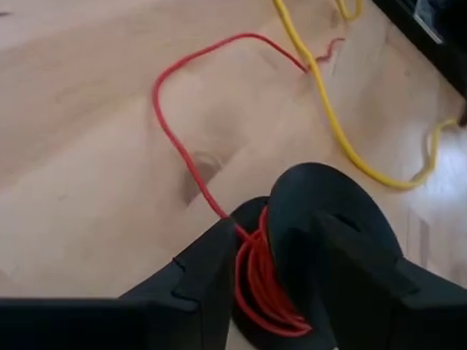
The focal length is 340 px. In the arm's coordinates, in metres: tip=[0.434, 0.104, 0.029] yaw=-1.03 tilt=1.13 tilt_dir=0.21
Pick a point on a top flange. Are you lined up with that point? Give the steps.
Top flange: pixel (327, 194)
Spot straight below the gripper: (271, 231)
Gap right in the image ≈ 0.018 m
Gap up in the image ≈ 0.015 m
Image right, in the arm's axes = (cos(yaw), sin(yaw)) = (cos(-1.03), sin(-1.03)) = (0.515, -0.857)
Image up, in the arm's axes = (-sin(yaw), cos(yaw)) = (0.857, 0.515)
Move = gap right × image right + gap up × image up = 0.018 × (0.515, -0.857) + 0.015 × (0.857, 0.515) = (0.022, -0.008) m
New position = tip + move = (0.434, 0.104) + (0.022, -0.008) = (0.456, 0.096) m
Length of the move = √(0.022² + (-0.008)²) = 0.023 m
Lined up (within 0.02 m)? 0.023 ≥ 0.02, so no
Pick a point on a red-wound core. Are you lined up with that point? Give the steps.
Red-wound core: pixel (253, 264)
Spot straight below the gripper: (271, 231)
Gap right in the image ≈ 0.000 m
Gap up in the image ≈ -0.008 m
Image right, in the arm's axes = (cos(yaw), sin(yaw)) = (cos(-1.03), sin(-1.03)) = (0.515, -0.857)
Image up, in the arm's axes = (-sin(yaw), cos(yaw)) = (0.857, 0.515)
Move = gap right × image right + gap up × image up = 0.000 × (0.515, -0.857) + (-0.008) × (0.857, 0.515) = (-0.007, -0.004) m
New position = tip + move = (0.434, 0.104) + (-0.007, -0.004) = (0.427, 0.100) m
Length of the move = √((-0.007)² + (-0.004)²) = 0.008 m
Lined up (within 0.02 m)? 0.008 < 0.02, so yes
